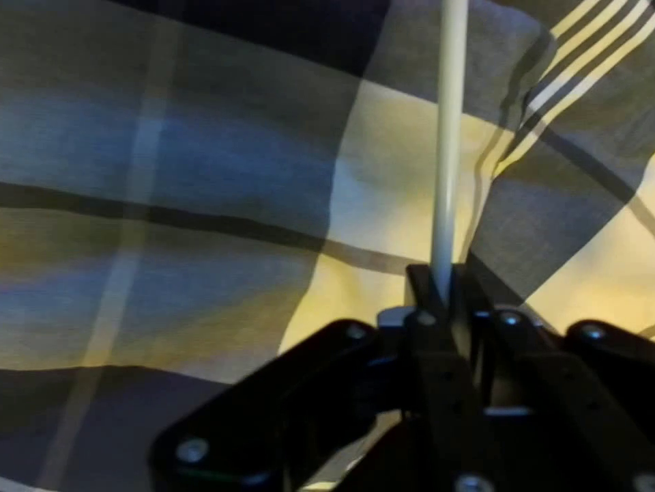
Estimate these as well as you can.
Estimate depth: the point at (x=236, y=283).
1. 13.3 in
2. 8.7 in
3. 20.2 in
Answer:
2.
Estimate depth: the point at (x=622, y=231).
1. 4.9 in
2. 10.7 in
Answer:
2.
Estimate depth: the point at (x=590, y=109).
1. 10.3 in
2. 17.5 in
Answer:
1.
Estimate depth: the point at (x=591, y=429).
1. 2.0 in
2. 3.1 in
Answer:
2.
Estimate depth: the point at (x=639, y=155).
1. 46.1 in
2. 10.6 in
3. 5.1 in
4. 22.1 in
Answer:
2.
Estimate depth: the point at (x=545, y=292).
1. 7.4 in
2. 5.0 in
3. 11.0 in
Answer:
3.
